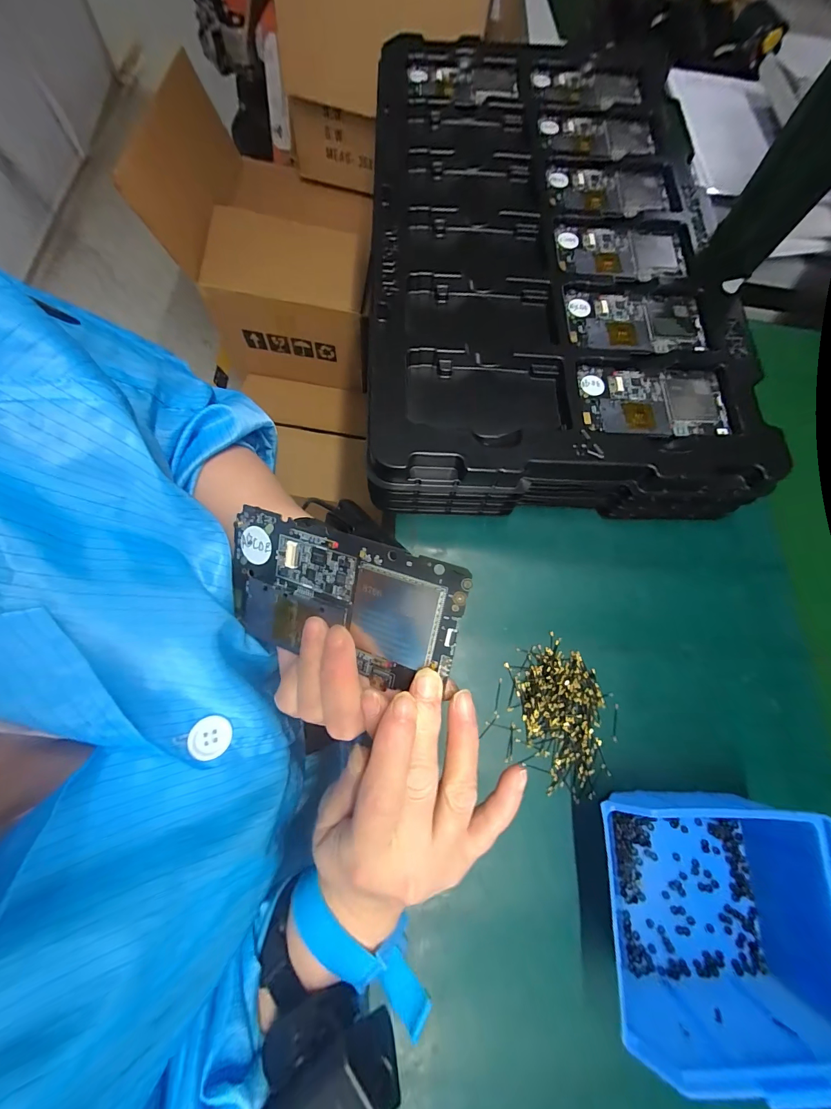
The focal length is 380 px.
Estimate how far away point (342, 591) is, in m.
0.18
